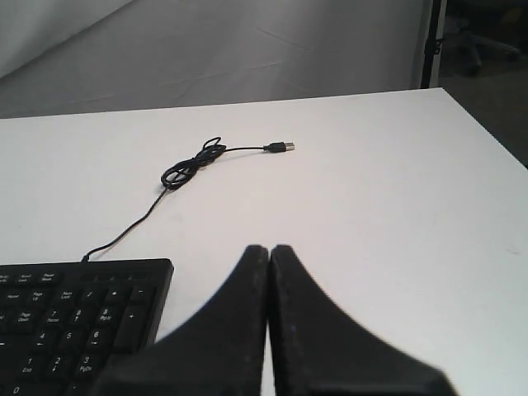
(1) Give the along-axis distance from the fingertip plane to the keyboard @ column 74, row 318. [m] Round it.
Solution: Close to 0.15 meters.
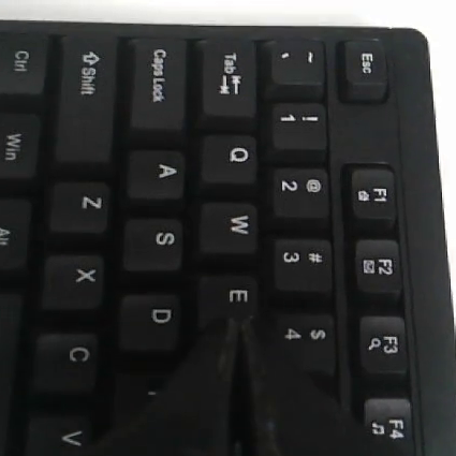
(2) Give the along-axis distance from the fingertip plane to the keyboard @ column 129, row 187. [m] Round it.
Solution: Close to 0.03 meters.
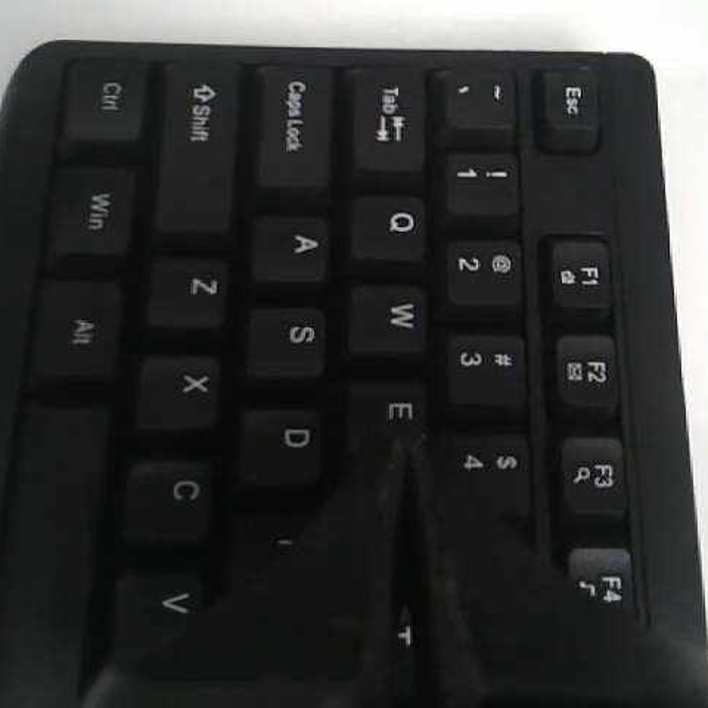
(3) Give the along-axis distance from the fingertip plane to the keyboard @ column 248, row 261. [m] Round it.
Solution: Close to 0.03 meters.
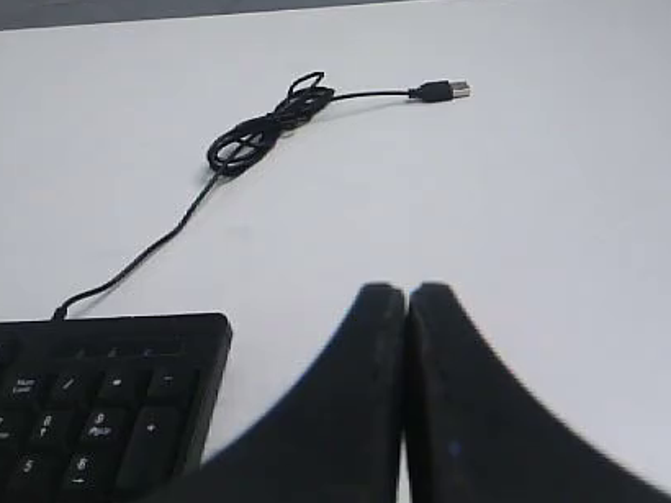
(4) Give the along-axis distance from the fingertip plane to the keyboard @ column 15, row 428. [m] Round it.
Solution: Close to 0.15 meters.
